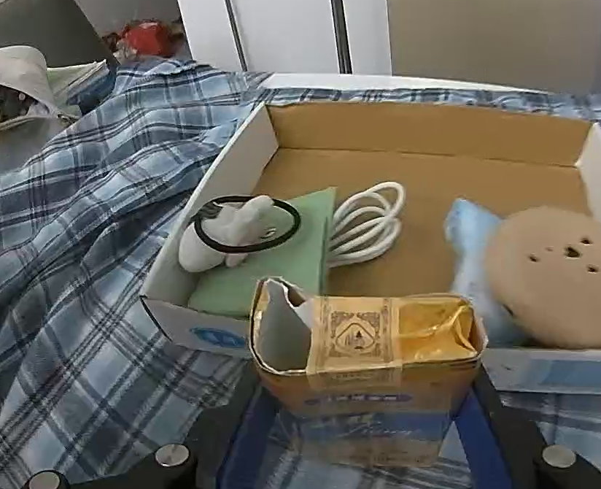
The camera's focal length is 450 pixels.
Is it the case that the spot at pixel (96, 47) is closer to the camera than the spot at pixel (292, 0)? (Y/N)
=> Y.
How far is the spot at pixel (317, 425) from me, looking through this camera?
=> 11.0 centimeters.
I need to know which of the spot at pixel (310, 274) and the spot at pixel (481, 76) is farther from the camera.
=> The spot at pixel (481, 76).
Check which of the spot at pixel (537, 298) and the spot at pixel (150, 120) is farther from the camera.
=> The spot at pixel (150, 120).
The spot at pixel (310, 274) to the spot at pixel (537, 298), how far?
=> 9.9 centimeters.
